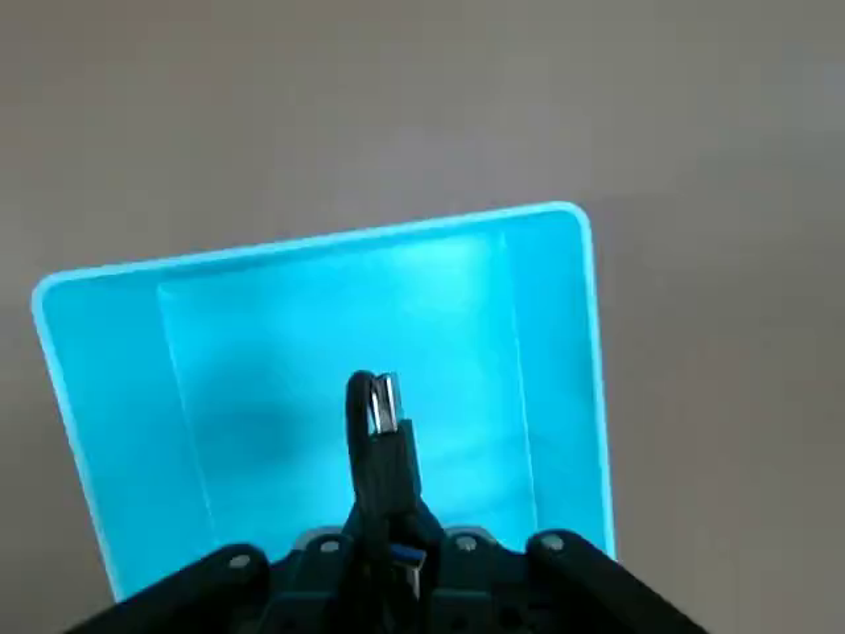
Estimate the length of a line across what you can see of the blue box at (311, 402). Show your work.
Physical size ≈ 23.9 cm
Edges: (64, 424), (601, 377)
Size in pixels = √((601 − 64)² + (424 − 377)²) = 539 px
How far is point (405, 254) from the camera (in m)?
0.315
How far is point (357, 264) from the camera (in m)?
0.313
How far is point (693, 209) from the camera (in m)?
0.332
